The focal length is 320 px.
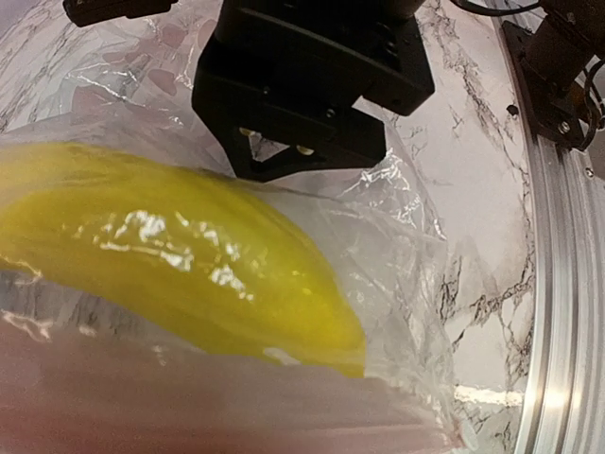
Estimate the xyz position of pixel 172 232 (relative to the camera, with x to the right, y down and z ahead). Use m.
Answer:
(-0.055, -0.001, 0.121)

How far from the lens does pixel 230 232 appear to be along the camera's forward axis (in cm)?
12.5

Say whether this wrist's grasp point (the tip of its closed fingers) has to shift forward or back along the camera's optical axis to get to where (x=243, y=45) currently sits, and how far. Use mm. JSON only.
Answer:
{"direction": "back", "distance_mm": 19}

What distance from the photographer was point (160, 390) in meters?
0.138

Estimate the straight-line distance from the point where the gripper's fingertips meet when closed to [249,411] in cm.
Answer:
6.0

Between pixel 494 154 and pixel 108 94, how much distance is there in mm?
311

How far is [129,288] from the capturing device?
0.409ft

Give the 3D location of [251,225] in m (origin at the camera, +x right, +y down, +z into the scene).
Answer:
(-0.023, -0.003, 0.130)

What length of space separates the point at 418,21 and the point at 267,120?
292 mm

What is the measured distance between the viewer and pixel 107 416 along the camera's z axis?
0.128 meters

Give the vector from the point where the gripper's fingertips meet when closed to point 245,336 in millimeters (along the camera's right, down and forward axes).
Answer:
(-28, -10, 37)

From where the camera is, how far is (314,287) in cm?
12.6

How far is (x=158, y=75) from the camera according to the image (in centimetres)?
22.0

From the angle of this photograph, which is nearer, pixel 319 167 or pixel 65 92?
pixel 319 167

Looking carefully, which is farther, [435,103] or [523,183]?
[435,103]

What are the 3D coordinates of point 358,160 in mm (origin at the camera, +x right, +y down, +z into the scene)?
(17, -25, 107)

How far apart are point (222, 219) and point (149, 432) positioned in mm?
117

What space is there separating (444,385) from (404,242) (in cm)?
8.3

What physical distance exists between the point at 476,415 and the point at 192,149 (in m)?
0.234

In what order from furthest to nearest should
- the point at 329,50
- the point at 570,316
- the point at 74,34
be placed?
the point at 74,34
the point at 570,316
the point at 329,50

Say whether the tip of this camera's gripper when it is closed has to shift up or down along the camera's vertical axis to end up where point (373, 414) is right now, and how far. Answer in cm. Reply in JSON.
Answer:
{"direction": "down", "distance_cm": 3.5}

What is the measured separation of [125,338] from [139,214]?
0.074 meters

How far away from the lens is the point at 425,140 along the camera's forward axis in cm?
20.6

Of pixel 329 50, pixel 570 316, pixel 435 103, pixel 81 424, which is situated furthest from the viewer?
pixel 435 103

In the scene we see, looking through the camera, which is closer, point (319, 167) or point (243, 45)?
point (243, 45)

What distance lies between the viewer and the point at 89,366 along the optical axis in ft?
0.453

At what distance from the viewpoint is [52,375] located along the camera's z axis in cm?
13.2
